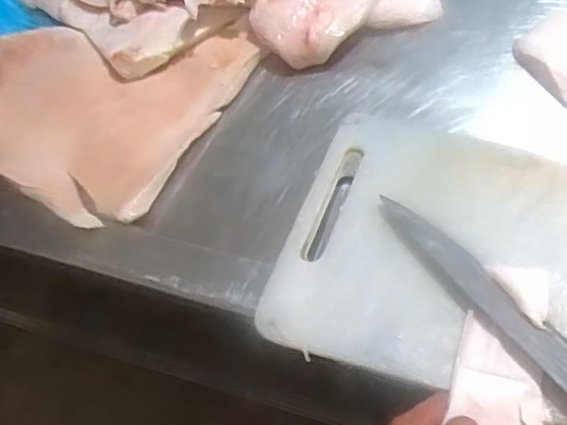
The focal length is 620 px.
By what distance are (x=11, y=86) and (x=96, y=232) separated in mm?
214

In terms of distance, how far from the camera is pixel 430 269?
1.617 feet

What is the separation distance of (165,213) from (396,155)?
0.223m

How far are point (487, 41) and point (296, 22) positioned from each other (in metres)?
0.203

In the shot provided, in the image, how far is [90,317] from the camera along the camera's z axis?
1.412 m

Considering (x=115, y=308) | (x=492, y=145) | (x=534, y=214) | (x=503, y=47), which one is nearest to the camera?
(x=534, y=214)

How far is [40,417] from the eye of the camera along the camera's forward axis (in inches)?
55.17

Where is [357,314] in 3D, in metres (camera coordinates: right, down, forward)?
(0.060, 0.081, 0.494)

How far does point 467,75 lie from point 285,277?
28.6cm

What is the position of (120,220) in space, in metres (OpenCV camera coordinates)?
(-0.143, 0.006, 0.582)

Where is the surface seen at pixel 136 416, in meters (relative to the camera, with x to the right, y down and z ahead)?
(-0.310, 0.440, 1.435)

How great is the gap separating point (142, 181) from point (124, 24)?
0.668 ft

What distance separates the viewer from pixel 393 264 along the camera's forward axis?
505 millimetres

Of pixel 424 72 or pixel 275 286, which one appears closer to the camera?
pixel 275 286

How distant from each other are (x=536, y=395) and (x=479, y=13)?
41.4 centimetres

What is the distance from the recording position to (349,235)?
530 mm

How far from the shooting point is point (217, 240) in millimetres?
573

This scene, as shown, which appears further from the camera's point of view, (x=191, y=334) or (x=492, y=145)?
(x=191, y=334)

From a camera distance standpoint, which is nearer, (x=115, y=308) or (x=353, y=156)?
(x=353, y=156)

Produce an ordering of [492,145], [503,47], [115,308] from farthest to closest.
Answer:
1. [115,308]
2. [503,47]
3. [492,145]

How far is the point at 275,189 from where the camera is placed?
0.585 metres

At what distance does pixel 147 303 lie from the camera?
1432 mm

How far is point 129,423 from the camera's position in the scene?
1434mm
